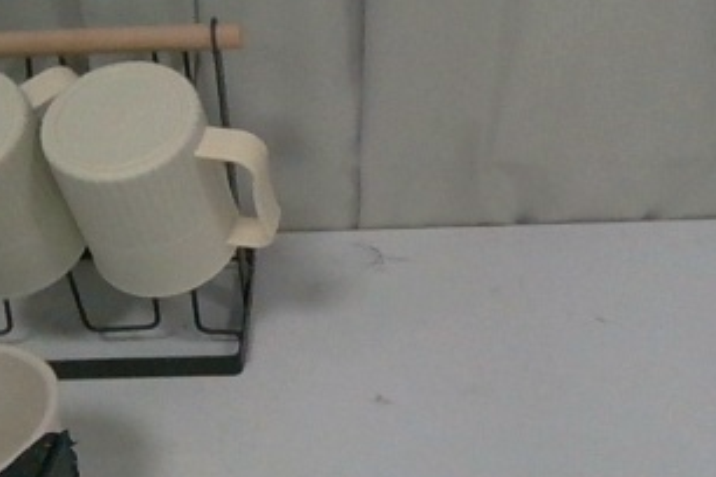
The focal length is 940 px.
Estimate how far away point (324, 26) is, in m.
0.54
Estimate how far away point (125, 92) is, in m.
0.43
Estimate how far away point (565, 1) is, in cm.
53.7
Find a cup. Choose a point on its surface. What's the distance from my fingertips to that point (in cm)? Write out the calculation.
Where the fingertips would meet: at (416, 438), depth ≈ 10.0 cm
Cup: at (136, 157), depth ≈ 41.5 cm
Ahead = object depth - fingertip depth = 41.5 - 10.0 = 31.5 cm
Right of the fingertips ≈ -10.0 cm
Down from the fingertips ≈ -5.4 cm
Straight-line distance = sqrt(ahead^2 + right^2 + down^2) = sqrt(31.5^2 + (-10.0)^2 + (-5.4)^2) = 33.5 cm
